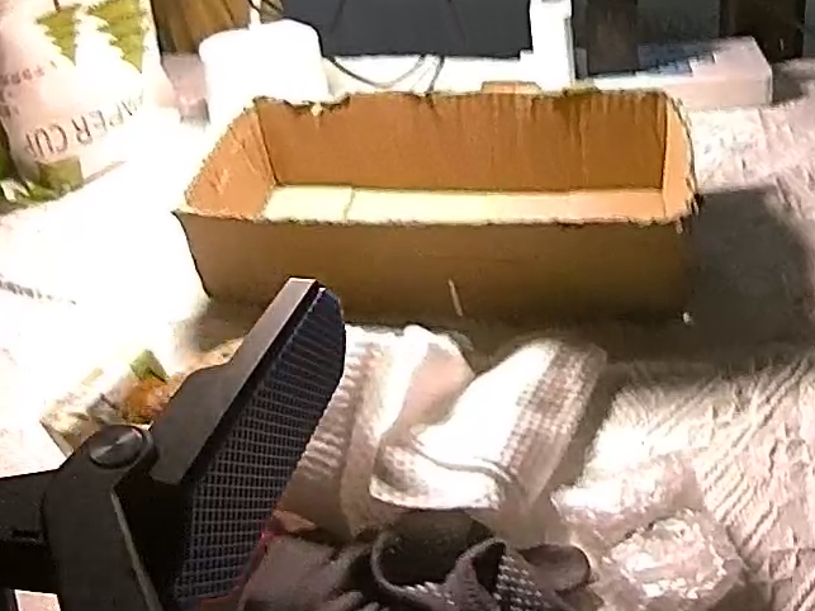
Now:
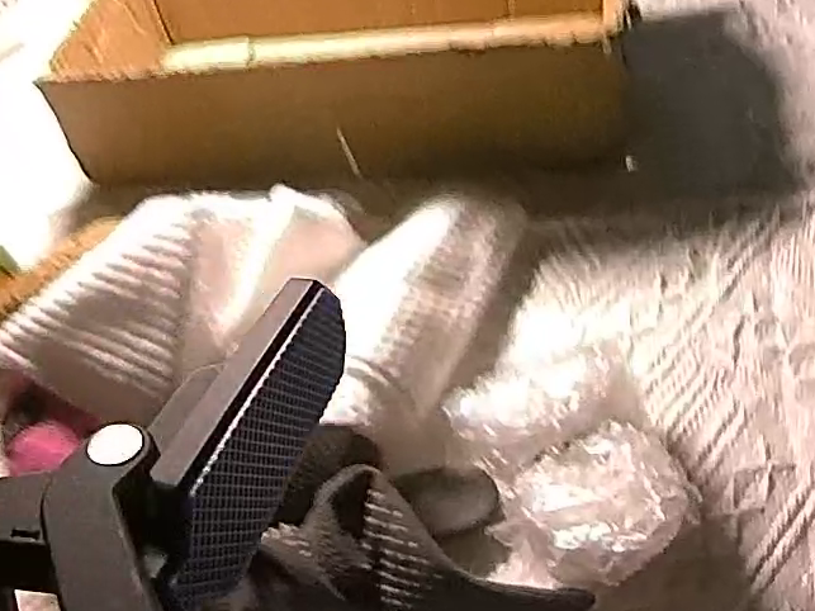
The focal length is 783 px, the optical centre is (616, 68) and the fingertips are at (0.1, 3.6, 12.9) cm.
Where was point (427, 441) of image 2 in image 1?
[532, 526]
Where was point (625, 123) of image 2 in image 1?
[685, 286]
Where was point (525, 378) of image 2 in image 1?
[618, 478]
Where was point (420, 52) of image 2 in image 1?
[527, 223]
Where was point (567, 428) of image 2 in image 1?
[651, 513]
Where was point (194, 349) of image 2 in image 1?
[357, 453]
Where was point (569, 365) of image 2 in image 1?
[651, 469]
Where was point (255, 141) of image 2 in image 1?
[376, 283]
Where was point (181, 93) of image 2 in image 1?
[316, 238]
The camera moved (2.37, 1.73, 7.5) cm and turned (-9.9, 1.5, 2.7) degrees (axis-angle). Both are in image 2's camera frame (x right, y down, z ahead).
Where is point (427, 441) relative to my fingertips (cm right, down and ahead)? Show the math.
In image 1: (532, 526)
Lens distortion: too large to triangulate
Depth ~ 20.0 cm
Right of the camera ~ -5.4 cm
Down from the camera ~ 10.6 cm
From the fingertips = (right, down, depth) - fingertips = (-5.4, 10.6, 20.0) - (0.1, 3.6, 12.9) = (-5.5, 7.0, 7.1) cm
Is that point where the fingertips would close? no
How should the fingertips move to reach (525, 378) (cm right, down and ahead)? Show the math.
In image 1: (618, 478)
Lens distortion: too large to triangulate
Depth ~ 19.7 cm
Right of the camera ~ -2.4 cm
Down from the camera ~ 8.3 cm
From the fingertips = (right, down, depth) - fingertips = (-2.4, 8.3, 19.7) - (0.1, 3.6, 12.9) = (-2.5, 4.7, 6.8) cm
Is that point where the fingertips would close? no
